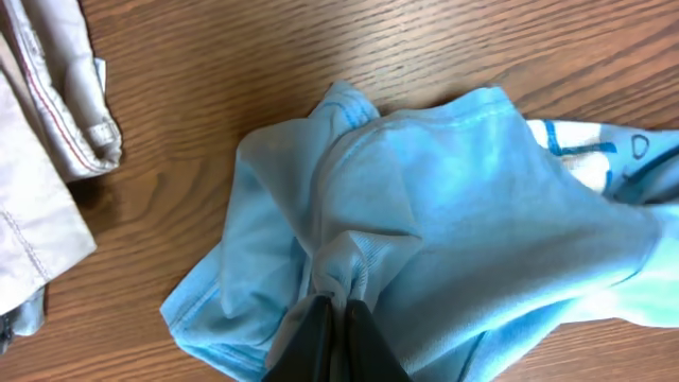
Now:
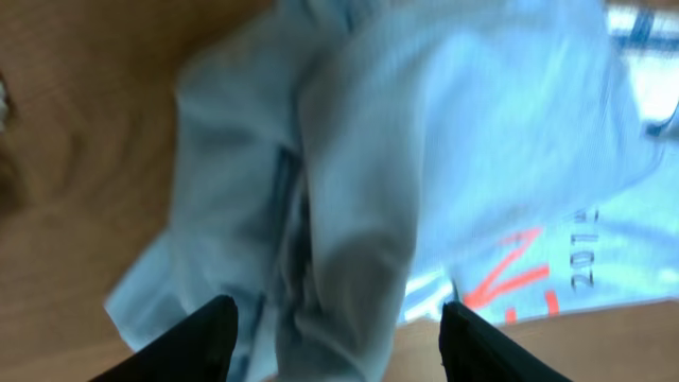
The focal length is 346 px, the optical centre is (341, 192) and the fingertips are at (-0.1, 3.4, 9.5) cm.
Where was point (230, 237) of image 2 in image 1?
[264, 251]
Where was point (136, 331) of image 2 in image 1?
[183, 327]
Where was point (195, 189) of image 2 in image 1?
[241, 215]
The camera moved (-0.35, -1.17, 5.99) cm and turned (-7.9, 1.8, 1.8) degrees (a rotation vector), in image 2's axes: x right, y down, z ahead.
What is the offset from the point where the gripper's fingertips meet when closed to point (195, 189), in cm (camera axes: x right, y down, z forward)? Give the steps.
Match in image 1: (241, 215)
Lens distortion: small
Corrected for the turn = (241, 215) rotated by (7.9, -1.8, -1.8) degrees = (229, 171)
Parallax in x = 229 − 195 = 34 px
Pixels from centre = 229 − 341 = -112 px
Depth = (focal length × move right − pixels from centre × move ahead) / parallax = (346 × (-0.35) − (-112) × 5.99) / 34 = (-121.1 − (-670.88)) / 34 = 549.78 / 34 = 16.2 cm
Right of the camera = (x − centre x) × depth / focal length = (195 − 341) × 16.2 / 346 = -6.8 cm
Down from the camera = (y − centre y) × depth / focal length = (189 − 192) × 16.2 / 346 = -0.1 cm
From the fingertips = (right, down, depth) − fingertips = (-6.8, -0.1, 16.2) − (-0.1, 3.4, 9.5) = (-6.7, -3.5, 6.7) cm
Between the fingers? no
